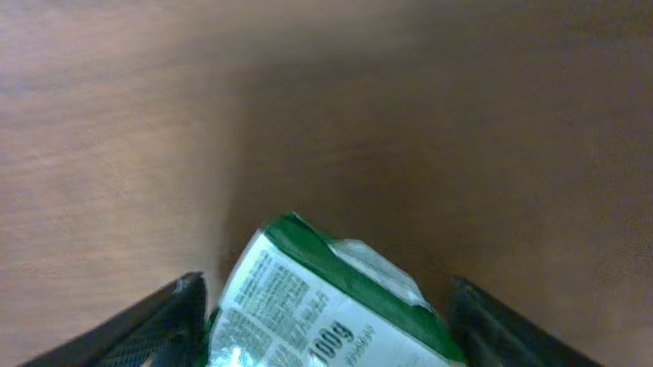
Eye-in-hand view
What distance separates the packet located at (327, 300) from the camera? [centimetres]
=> 7.3 cm.
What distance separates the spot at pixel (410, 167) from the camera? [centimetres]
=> 9.4 cm.
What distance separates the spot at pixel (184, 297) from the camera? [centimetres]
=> 8.1 cm.
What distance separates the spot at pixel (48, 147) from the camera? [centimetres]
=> 11.0 cm.
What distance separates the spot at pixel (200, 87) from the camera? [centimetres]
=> 10.1 cm.
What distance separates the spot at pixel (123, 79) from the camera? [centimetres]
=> 10.5 cm.
